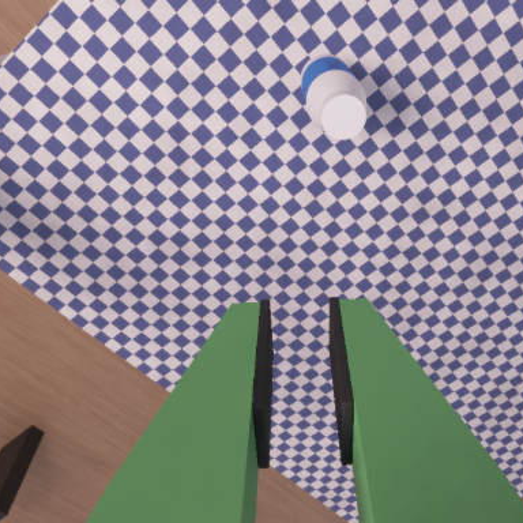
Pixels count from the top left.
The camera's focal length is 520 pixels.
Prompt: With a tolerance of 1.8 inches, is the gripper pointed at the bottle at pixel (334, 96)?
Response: Yes

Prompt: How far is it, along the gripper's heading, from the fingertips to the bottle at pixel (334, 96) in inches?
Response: Approx. 10 inches

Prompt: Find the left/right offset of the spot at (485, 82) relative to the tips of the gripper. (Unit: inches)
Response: Right 7 inches

